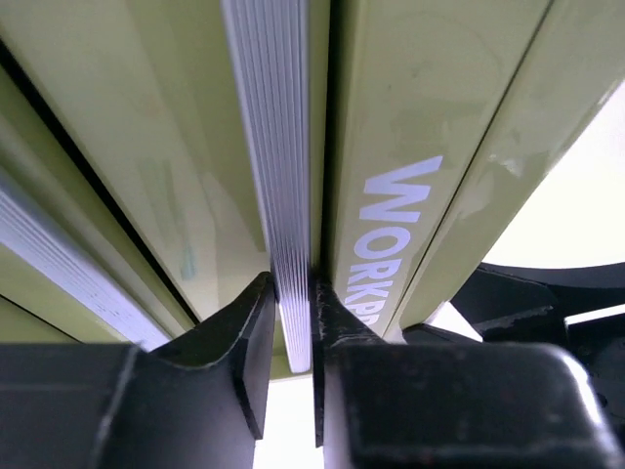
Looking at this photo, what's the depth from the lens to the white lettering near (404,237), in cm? The camera is 11.4 centimetres from the white lettering near (404,237).
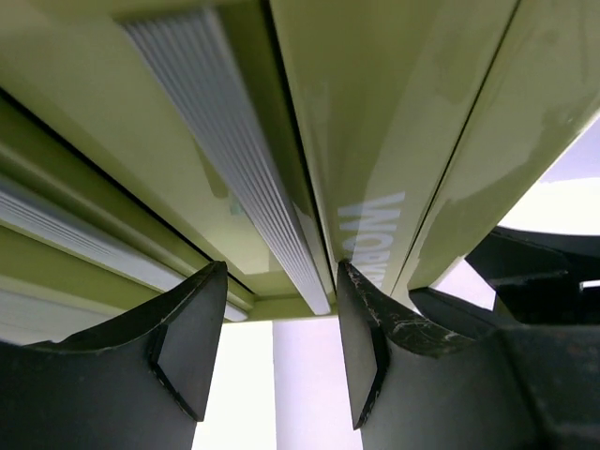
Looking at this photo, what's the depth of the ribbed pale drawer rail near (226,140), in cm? The camera is 7.1 centimetres from the ribbed pale drawer rail near (226,140).
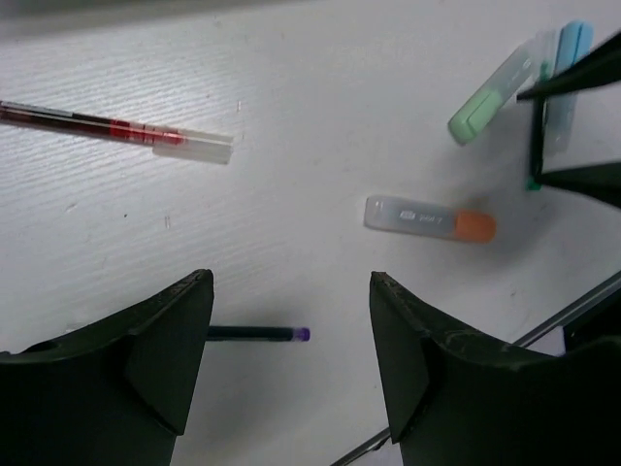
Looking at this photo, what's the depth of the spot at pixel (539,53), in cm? The camera is 33.7 centimetres from the spot at pixel (539,53).
